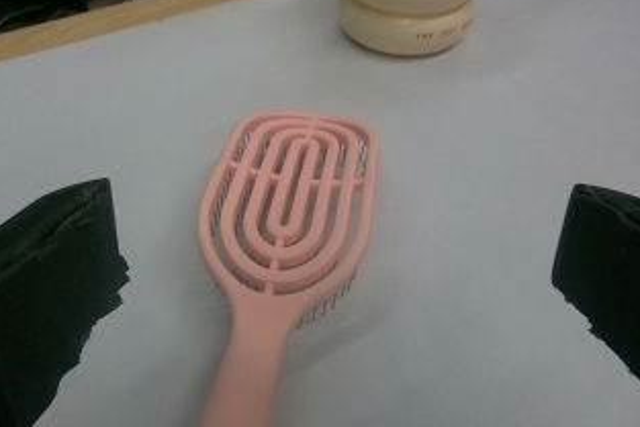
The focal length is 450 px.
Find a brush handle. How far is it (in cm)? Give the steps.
Position in the image: (238, 407)
Opposite edges: (221, 366), (277, 375)
Size in the image = sqrt((277 - 221)^2 + (375 - 366)^2) = 57 px
True size: about 2.0 cm
Distance = focal length * true size / size in the image = 450 * 2.0 / 57 = 15.8 cm
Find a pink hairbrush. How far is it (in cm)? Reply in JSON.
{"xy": [287, 203], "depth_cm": 19.8}
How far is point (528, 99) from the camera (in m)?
0.29
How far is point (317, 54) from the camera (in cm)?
33.6
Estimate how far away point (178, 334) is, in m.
0.19
